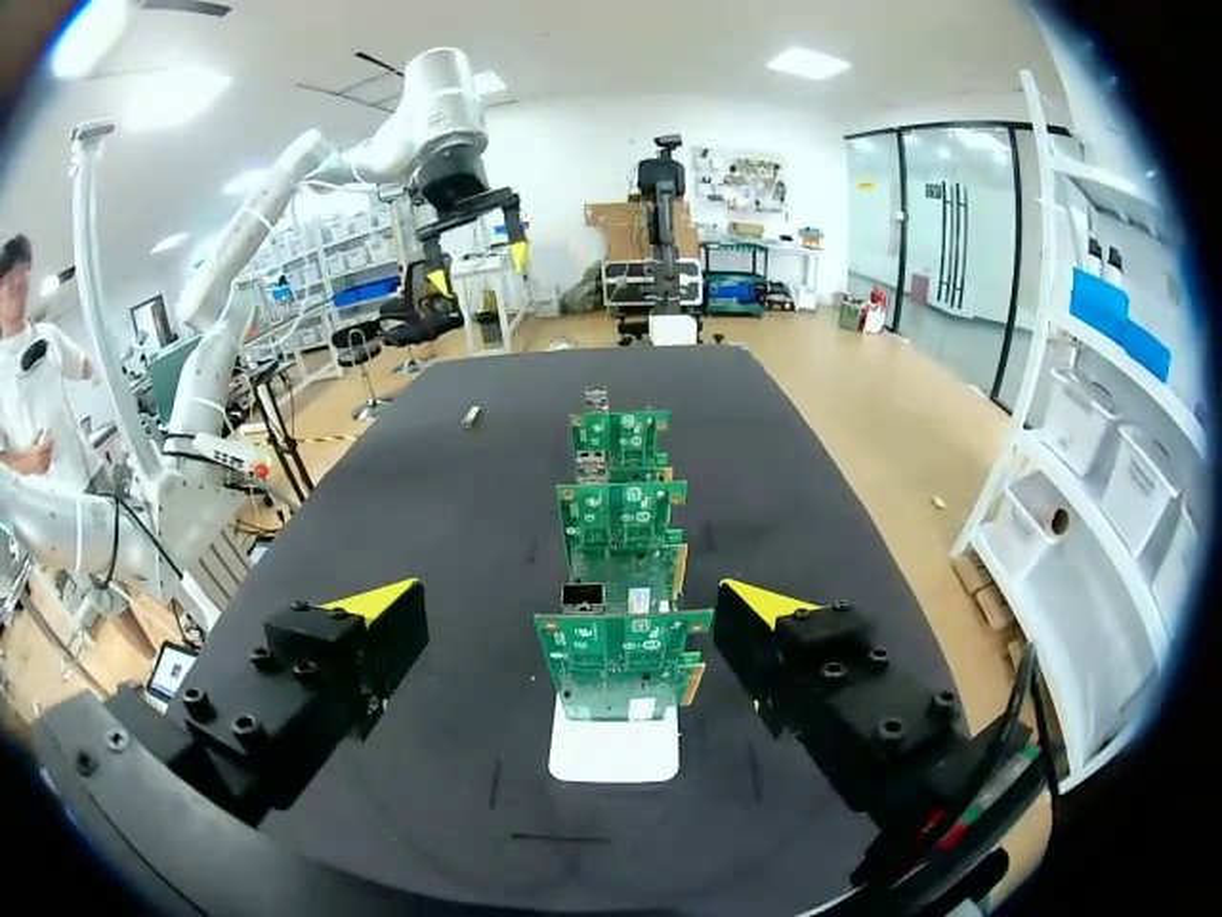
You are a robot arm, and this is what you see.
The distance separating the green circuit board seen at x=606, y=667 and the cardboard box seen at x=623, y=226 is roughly 389.8 cm.
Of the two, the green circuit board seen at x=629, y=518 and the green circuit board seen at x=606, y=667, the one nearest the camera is the green circuit board seen at x=606, y=667.
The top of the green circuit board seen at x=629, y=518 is 14.0 cm above the table.
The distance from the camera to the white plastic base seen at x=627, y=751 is 19.7 cm.
